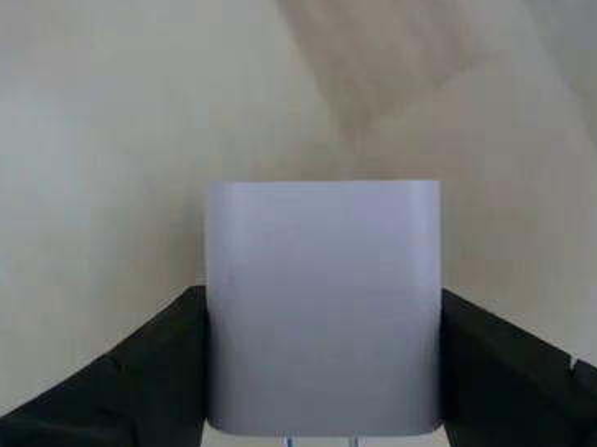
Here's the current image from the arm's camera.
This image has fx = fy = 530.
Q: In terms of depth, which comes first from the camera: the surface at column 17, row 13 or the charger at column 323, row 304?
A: charger at column 323, row 304
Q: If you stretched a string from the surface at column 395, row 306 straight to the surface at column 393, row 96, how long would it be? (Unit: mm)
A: 49
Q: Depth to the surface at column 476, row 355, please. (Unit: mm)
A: 80
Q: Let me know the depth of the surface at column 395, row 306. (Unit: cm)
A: 8.8
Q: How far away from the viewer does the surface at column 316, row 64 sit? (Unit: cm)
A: 11.3
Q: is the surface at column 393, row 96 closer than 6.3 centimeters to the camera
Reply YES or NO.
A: NO
